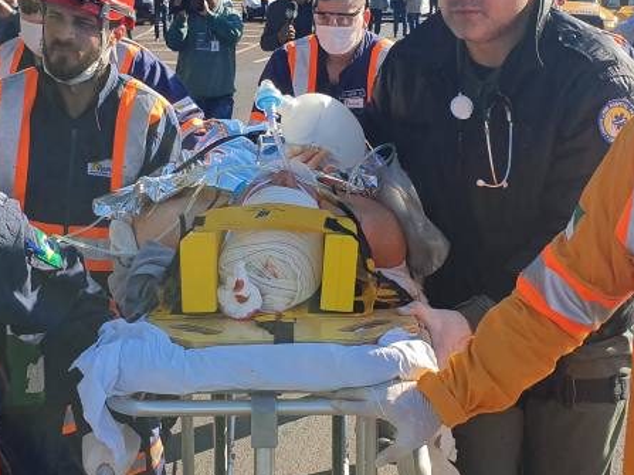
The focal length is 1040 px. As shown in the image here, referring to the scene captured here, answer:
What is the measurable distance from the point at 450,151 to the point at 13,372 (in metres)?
1.38

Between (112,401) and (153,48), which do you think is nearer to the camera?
(112,401)

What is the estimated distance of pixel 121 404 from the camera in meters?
2.25

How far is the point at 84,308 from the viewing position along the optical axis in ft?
9.09

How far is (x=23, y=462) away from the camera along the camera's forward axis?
3.04m

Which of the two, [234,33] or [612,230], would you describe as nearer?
[612,230]

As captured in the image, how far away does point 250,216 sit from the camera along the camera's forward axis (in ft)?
8.45

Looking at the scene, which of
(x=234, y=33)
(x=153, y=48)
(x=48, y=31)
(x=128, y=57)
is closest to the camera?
(x=48, y=31)

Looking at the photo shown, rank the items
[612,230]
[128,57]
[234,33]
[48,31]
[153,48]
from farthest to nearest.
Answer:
1. [153,48]
2. [234,33]
3. [128,57]
4. [48,31]
5. [612,230]

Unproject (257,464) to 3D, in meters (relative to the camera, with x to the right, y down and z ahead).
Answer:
(-0.13, 0.48, 2.21)

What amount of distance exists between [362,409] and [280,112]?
112 cm

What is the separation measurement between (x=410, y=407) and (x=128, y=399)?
0.61m

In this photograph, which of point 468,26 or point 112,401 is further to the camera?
point 468,26

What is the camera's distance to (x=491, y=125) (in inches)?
117

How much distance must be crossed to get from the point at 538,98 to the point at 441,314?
728 millimetres

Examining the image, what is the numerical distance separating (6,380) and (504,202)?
1.47 m

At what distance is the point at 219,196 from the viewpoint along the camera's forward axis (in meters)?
2.85

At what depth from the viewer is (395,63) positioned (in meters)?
3.23

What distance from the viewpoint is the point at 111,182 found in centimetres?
378

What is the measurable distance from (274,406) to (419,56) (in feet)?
4.50

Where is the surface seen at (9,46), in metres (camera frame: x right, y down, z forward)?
(-1.52, -0.95, 5.14)

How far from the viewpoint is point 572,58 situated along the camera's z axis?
2918mm

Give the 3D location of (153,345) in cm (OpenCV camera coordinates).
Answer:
(-36, 24, 228)
